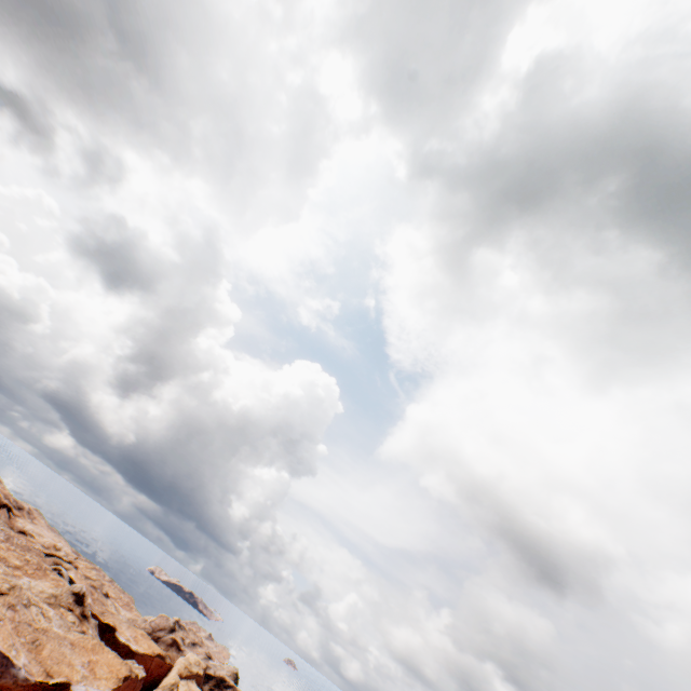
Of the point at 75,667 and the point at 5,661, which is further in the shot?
the point at 75,667

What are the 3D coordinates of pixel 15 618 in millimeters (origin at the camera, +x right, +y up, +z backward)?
(-33593, -27765, -35188)

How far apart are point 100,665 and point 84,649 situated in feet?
8.64

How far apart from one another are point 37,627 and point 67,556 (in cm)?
3999

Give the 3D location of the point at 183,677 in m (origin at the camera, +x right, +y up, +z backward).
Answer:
(-30.03, -61.35, -63.84)

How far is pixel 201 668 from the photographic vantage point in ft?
226

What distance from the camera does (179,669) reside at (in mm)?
64062

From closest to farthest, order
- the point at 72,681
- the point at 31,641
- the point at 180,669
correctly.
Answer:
1. the point at 72,681
2. the point at 31,641
3. the point at 180,669

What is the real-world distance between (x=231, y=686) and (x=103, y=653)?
47.9m

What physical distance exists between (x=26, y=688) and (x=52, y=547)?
168 feet

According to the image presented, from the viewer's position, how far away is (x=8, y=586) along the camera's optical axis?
3712 cm

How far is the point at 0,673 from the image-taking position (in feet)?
92.0

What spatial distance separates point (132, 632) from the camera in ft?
211

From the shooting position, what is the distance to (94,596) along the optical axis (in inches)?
2554

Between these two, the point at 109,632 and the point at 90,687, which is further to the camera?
the point at 109,632

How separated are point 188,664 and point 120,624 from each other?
49.7 feet

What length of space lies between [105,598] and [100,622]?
13475 millimetres

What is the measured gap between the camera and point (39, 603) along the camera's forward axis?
42281 millimetres

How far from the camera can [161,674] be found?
206 ft

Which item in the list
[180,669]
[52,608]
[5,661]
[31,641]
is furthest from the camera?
[180,669]

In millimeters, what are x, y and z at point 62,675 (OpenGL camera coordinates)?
(-26250, -30550, -32000)

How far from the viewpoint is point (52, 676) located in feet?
104

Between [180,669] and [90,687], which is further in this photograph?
[180,669]
